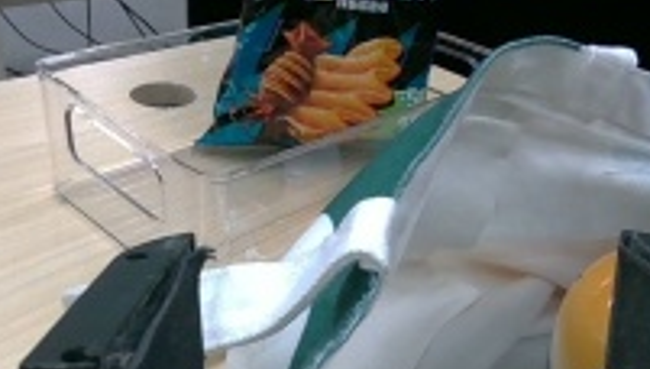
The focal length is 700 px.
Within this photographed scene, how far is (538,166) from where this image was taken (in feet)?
0.999

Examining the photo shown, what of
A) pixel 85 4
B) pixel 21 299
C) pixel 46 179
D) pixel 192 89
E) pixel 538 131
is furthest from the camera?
pixel 85 4

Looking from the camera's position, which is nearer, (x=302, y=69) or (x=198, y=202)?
(x=198, y=202)

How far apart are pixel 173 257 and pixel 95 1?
5.974 feet

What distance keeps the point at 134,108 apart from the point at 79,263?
18.5cm

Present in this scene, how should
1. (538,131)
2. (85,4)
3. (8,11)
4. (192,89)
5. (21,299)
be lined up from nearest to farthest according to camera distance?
(538,131) < (21,299) < (192,89) < (85,4) < (8,11)

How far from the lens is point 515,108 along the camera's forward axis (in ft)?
0.938

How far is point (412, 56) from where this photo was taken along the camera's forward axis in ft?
1.437

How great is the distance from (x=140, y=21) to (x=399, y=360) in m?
1.684

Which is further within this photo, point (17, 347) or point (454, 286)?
point (454, 286)

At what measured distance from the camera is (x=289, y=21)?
1.352ft

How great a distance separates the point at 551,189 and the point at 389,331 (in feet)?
0.316

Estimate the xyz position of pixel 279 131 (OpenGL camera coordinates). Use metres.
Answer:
(-0.028, 0.033, -0.443)

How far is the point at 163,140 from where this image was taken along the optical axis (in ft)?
1.557

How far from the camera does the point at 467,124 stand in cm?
28.4

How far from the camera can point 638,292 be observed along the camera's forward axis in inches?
3.39

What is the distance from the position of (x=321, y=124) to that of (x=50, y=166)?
167 millimetres

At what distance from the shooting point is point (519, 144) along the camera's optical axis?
299 millimetres

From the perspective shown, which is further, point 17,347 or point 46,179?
point 46,179

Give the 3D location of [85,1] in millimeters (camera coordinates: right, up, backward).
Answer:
(-586, 446, -1780)

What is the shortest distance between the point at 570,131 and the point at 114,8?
172.8 cm

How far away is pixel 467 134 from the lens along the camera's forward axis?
28.9cm

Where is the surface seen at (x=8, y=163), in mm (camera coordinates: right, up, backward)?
(-191, 12, -433)
